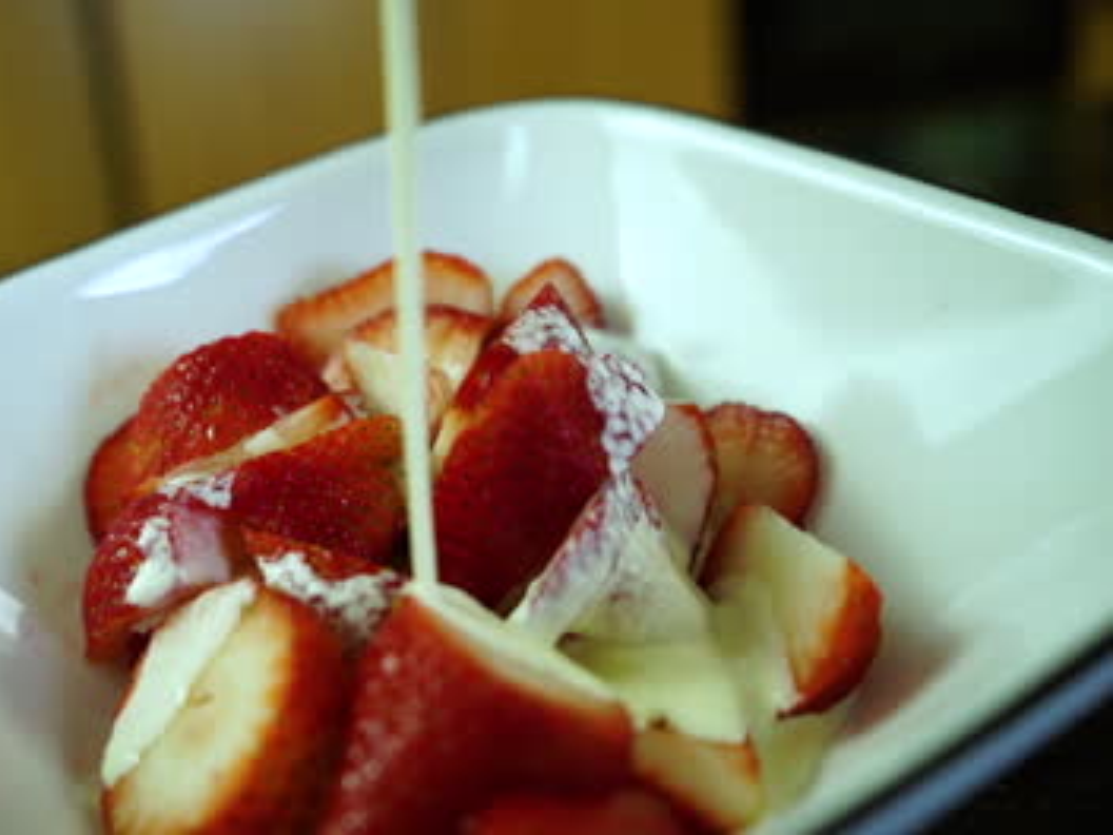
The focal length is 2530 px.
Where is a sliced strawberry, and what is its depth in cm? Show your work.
Pixel: (516, 476)
Opposite edges: (469, 589), (570, 355)
Apparent span = sqrt((570 - 469)^2 + (589 - 355)^2) = 255 px
True span ≈ 3.2 cm
Distance from the camera = focal length * true span / apparent span = 2530 * 3.2 / 255 = 31.7 cm
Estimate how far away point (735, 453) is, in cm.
34.6
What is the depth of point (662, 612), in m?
0.312
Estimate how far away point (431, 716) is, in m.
0.276
